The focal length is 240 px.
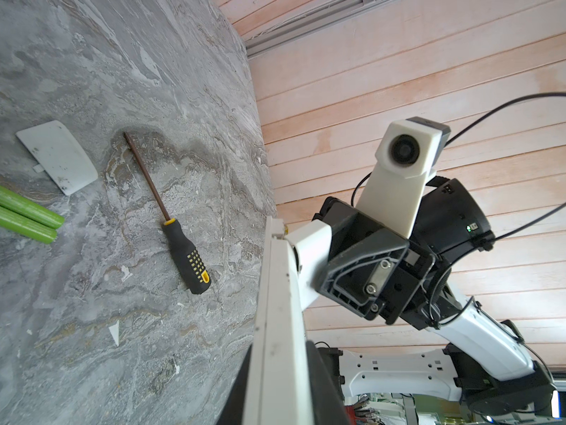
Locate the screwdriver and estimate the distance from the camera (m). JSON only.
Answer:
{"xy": [184, 253], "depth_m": 0.280}

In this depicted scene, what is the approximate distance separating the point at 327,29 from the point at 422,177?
0.691 meters

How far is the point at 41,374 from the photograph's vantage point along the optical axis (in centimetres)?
15.6

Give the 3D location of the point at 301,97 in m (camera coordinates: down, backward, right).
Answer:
(-0.321, -0.724, 0.056)

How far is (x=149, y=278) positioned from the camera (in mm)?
252

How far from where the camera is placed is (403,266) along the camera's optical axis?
0.193m

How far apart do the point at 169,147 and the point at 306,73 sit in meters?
0.547

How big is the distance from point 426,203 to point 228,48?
0.539 metres

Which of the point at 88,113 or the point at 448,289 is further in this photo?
the point at 448,289

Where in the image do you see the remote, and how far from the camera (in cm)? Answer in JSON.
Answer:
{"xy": [271, 301], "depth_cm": 8.3}

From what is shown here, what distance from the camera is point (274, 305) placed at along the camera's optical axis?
0.081m

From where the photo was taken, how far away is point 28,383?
0.149 m

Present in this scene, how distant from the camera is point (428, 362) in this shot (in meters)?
0.417

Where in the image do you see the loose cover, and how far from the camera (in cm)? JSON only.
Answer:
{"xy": [58, 162], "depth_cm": 18.4}

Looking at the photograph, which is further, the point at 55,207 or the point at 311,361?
the point at 55,207

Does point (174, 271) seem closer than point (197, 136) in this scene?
Yes

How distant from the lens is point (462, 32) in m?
0.622

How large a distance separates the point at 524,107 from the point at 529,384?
610mm

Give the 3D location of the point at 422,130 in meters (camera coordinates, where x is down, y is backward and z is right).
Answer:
(-0.050, -0.160, 0.092)

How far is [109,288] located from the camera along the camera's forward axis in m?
0.209
